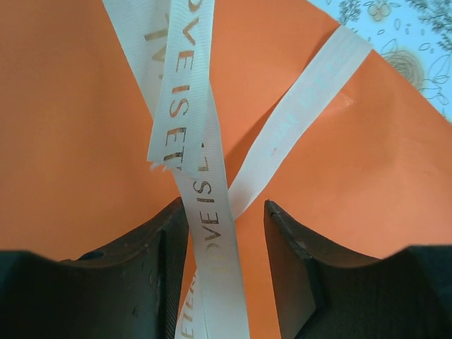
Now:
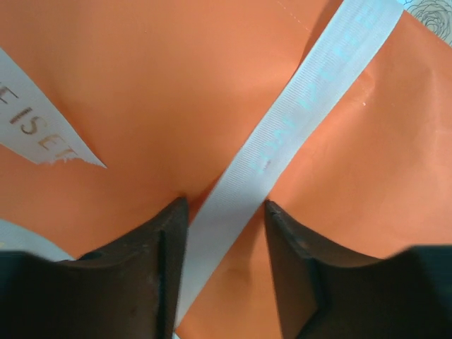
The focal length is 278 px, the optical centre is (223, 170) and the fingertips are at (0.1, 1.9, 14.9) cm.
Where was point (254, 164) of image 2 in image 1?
[264, 149]
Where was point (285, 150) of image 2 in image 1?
[287, 140]
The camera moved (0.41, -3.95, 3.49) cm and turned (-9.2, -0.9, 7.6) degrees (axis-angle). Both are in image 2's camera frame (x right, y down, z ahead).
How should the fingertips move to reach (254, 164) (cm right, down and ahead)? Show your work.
Match in image 1: (264, 149)
Lens distortion: small
Corrected for the turn = (264, 149) rotated by (9.2, 0.9, -7.6) degrees = (263, 97)
Parallax in y = 97 - 164 = -67 px
Pixels from centre = 97 - 170 = -73 px
Depth = (focal length * move down - pixels from centre * move ahead) / parallax = (278 * (-3.95) - (-73) * 3.49) / (-67) = (-1098.1 - (-254.77)) / (-67) = -843.33 / (-67) = 12.6 cm
Right of the camera = (x - centre x) * depth / focal length = (254 - 223) * 12.6 / 278 = 1.4 cm
Down from the camera = (y - centre y) * depth / focal length = (164 - 170) * 12.6 / 278 = -0.3 cm
From the fingertips = (right, down, depth) - fingertips = (1.4, -0.3, 12.6) - (0.1, 1.9, 14.9) = (1.3, -2.2, -2.3) cm
Would closing now pinch that exact spot? no
